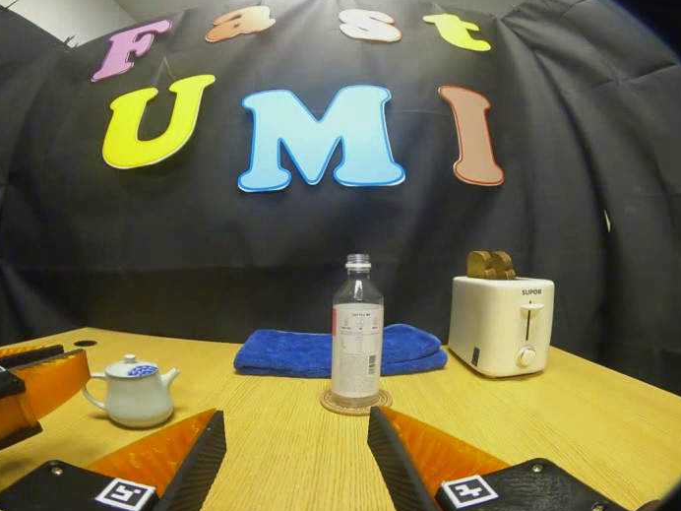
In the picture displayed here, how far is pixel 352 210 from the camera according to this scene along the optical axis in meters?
0.637

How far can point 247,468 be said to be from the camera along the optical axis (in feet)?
0.639

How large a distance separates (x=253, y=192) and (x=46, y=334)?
2.363ft

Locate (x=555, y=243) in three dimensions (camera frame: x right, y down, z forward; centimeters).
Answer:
(56.9, -4.8, 68.5)

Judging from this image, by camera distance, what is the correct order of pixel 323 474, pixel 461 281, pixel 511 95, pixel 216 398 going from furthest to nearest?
pixel 511 95 → pixel 461 281 → pixel 216 398 → pixel 323 474

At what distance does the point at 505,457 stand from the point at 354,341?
0.711ft

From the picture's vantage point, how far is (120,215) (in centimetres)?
61.5

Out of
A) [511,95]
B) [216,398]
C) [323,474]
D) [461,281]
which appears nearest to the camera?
[323,474]

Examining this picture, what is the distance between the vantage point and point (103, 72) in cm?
64.5

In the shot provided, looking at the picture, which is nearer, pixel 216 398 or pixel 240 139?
pixel 216 398

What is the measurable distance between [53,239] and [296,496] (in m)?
0.912

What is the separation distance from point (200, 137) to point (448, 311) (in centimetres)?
71.0

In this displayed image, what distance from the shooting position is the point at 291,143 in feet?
2.093

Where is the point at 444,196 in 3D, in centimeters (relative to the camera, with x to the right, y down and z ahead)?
(23.2, -14.9, 66.2)

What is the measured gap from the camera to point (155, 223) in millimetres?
617

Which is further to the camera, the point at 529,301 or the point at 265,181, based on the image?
the point at 265,181

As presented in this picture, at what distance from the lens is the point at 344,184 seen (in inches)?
25.19

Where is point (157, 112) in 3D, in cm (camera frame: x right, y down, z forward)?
(-44.8, -43.5, 63.4)

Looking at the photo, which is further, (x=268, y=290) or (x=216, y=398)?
(x=268, y=290)

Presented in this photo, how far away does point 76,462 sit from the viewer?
13.3 centimetres

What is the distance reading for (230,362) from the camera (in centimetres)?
48.4

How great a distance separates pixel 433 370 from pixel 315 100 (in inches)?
26.63

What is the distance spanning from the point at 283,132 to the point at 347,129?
0.140 metres
